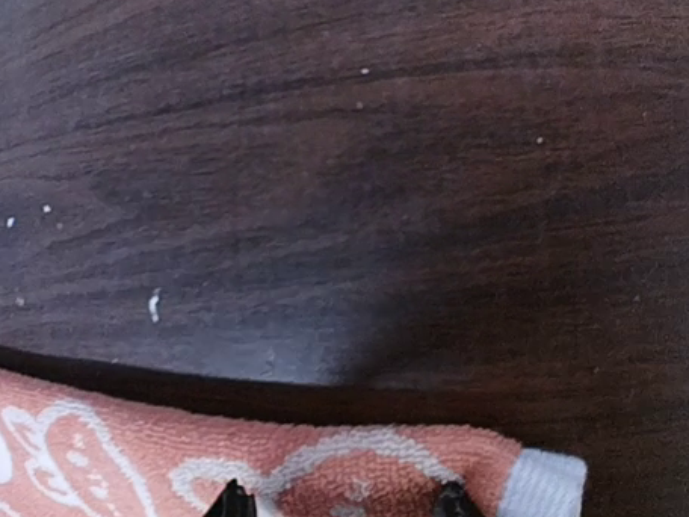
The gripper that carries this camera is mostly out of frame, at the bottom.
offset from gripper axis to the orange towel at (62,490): left by 0.089 m, down by 0.043 m
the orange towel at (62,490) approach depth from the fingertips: 0.028 m
